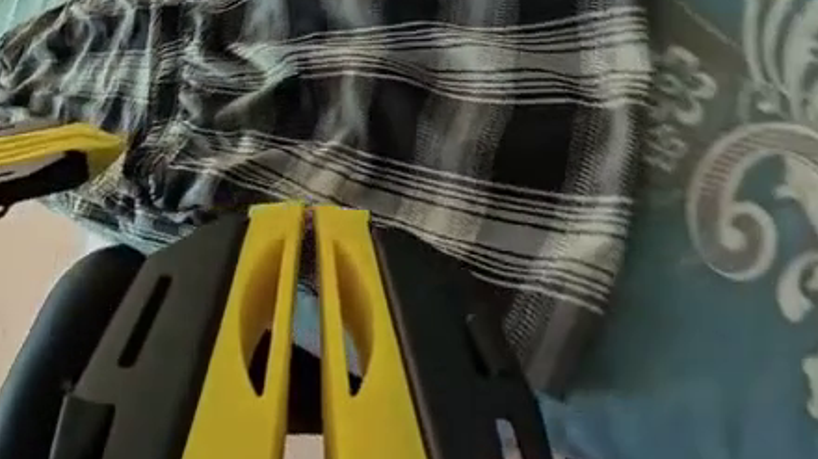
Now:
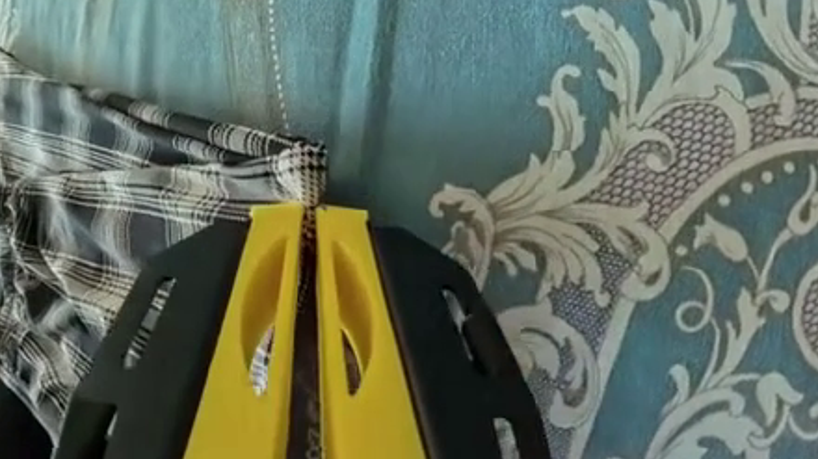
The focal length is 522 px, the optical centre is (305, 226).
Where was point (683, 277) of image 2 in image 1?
out of view
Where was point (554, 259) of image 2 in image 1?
out of view
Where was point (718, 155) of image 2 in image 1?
out of view
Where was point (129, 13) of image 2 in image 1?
out of view
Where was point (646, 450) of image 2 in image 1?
out of view
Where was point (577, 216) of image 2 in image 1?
out of view
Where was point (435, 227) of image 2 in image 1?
out of view
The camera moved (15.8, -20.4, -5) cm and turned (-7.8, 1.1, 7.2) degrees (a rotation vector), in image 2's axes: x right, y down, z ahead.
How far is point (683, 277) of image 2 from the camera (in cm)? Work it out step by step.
Same point in image 1: out of view, so can't triangulate
Estimated depth ≈ 16.4 cm
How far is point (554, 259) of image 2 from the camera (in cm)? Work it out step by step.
Same point in image 1: out of view, so can't triangulate
Estimated depth ≈ 19.6 cm
